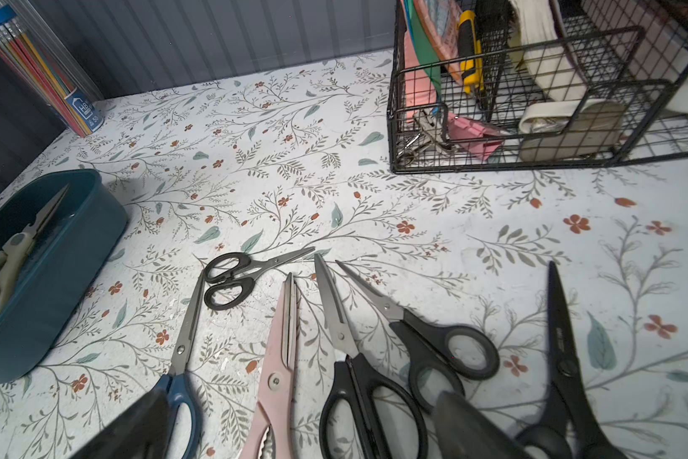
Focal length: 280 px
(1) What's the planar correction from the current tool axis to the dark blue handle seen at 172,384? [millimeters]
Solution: 115 mm left and 121 mm down
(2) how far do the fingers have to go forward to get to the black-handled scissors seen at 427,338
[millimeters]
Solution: ~95 mm
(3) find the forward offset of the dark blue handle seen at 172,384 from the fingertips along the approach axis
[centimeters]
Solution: ~10.4 cm
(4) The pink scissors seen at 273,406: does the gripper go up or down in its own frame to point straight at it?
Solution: Down
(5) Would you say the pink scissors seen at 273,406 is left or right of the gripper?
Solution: Left
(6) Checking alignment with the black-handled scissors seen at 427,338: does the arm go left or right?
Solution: Right
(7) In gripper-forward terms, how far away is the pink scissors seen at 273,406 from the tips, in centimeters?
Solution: ~7.6 cm
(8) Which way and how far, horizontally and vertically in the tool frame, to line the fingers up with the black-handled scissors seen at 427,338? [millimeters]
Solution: 89 mm right and 62 mm down
